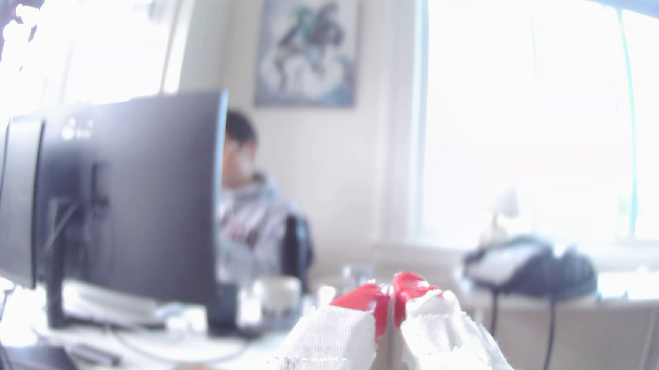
What's the range from the camera to the spot at x=84, y=209? 0.543 metres
Tell me how far into the scene the spot at x=146, y=178 sits, measured from the camera. 0.522 metres
Could you estimate how far the spot at x=18, y=180 is from the camera? 0.479 metres
